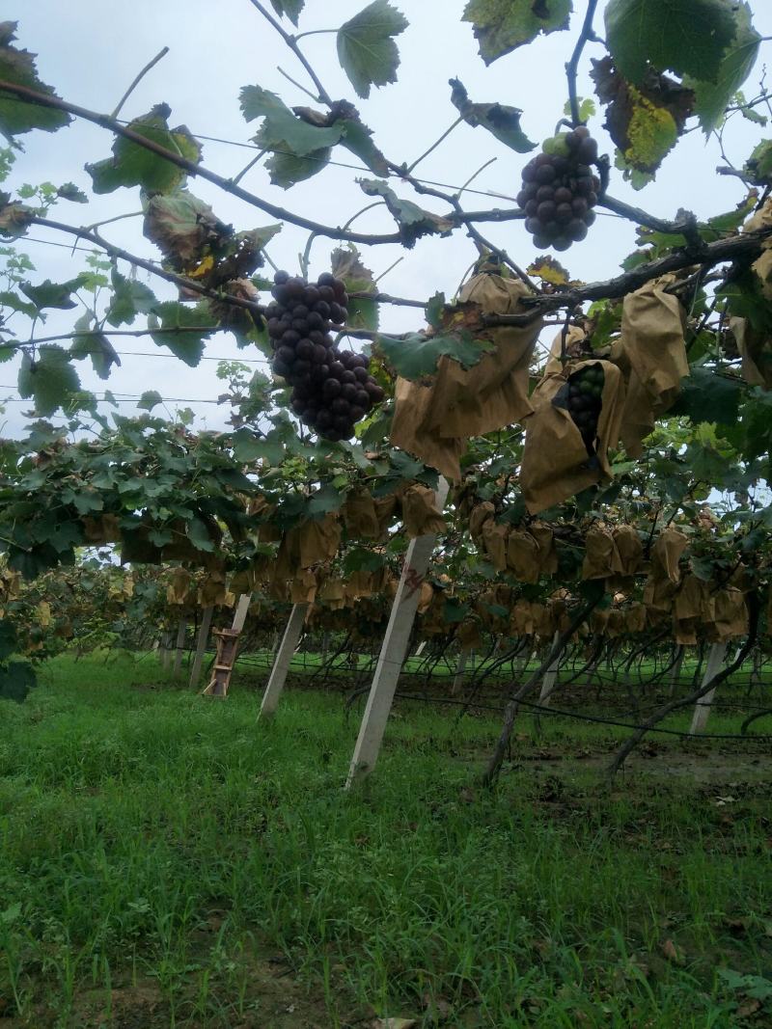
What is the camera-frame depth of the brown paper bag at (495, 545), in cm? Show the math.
Opposite edges: (495, 521), (495, 569)
Real span across the line of sight ~ 27.9 cm
Apparent span = 569 - 521 = 48 px
Focal length ~ 820 px
Depth = focal length * real span / apparent span = 820 * 27.9 / 48 = 476.6 cm
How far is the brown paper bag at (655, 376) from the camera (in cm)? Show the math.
Opposite edges: (625, 296), (639, 453)
Real span across the line of sight ~ 27.7 cm
Apparent span = sqrt((639 - 625)**2 + (453 - 296)**2) = 158 px
Depth = focal length * real span / apparent span = 820 * 27.7 / 158 = 143.8 cm
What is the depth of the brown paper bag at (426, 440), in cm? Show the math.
Opposite edges: (399, 377), (456, 481)
Real span across the line of sight ~ 22.3 cm
Apparent span = sqrt((456 - 399)**2 + (481 - 377)**2) = 119 px
Depth = focal length * real span / apparent span = 820 * 22.3 / 119 = 153.7 cm
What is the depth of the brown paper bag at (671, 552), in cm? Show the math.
Opposite edges: (674, 529), (661, 578)
Real span across the line of sight ~ 29.9 cm
Apparent span = sqrt((674 - 661)**2 + (578 - 529)**2) = 51 px
Depth = focal length * real span / apparent span = 820 * 29.9 / 51 = 480.7 cm
